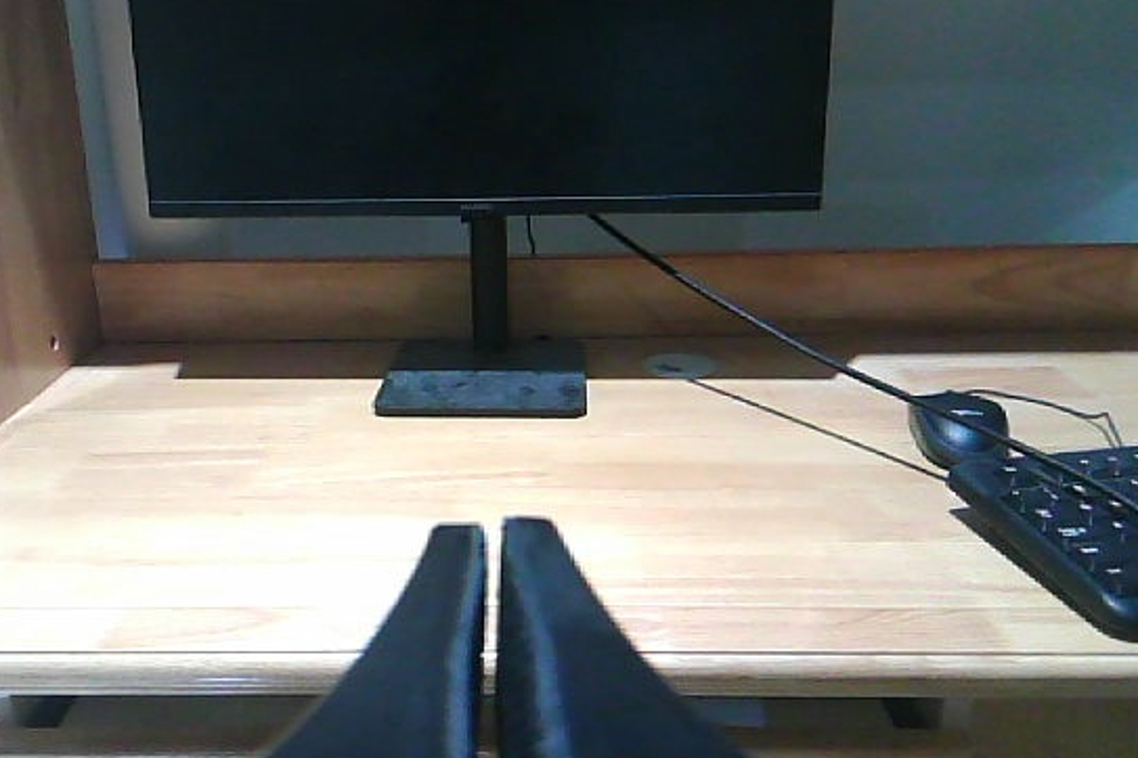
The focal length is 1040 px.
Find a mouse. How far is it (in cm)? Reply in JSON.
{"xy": [960, 426], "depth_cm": 73.2}
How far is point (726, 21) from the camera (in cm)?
80.4
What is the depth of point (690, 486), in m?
0.705
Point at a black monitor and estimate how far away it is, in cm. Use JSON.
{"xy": [476, 38], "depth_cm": 81.3}
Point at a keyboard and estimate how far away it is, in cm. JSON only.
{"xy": [1084, 530], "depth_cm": 59.2}
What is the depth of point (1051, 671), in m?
0.526
